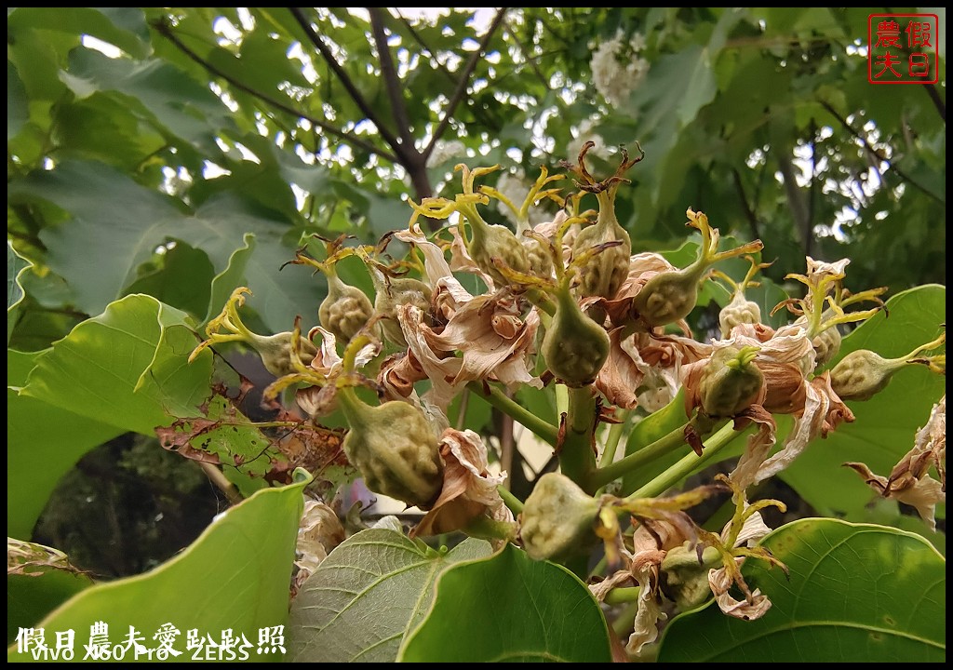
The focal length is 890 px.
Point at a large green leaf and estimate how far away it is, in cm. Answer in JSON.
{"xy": [201, 582], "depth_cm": 12.4}
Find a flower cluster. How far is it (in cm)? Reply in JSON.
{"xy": [601, 378], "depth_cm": 15.1}
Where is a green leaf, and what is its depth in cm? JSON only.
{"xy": [152, 224], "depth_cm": 27.7}
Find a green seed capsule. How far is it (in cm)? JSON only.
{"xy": [393, 448], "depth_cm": 13.0}
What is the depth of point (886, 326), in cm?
20.1
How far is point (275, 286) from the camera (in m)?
0.257
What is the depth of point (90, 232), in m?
0.264
